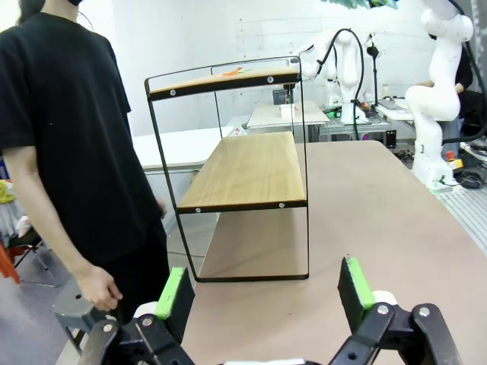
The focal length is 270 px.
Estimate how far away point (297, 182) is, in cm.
44.4
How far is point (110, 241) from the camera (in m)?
0.58
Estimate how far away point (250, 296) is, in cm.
44.3
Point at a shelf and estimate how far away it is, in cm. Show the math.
Position in the image: (247, 163)
Edges: (196, 175), (299, 166)
Size in pixels = √((299 − 196)² + (175 − 166)²) = 103 px
Physical size ≈ 19.6 cm
Depth = focal length × physical size / size in pixels = 270 × 19.6 / 103 = 51.4 cm
